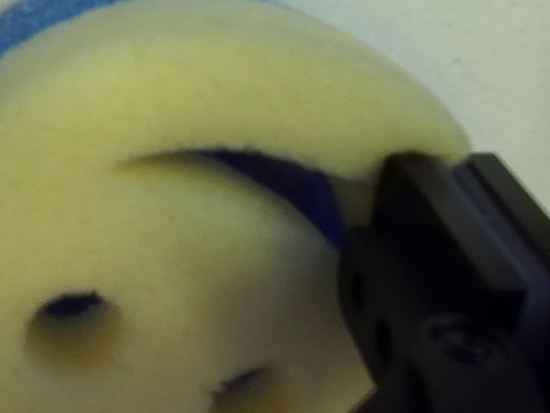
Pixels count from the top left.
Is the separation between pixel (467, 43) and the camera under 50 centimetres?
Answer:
yes
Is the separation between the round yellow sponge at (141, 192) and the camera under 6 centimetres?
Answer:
no
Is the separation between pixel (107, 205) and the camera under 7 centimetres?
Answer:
no
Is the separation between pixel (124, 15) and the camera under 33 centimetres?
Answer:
yes
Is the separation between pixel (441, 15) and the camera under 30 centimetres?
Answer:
yes
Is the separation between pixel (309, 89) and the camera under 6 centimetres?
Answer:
no
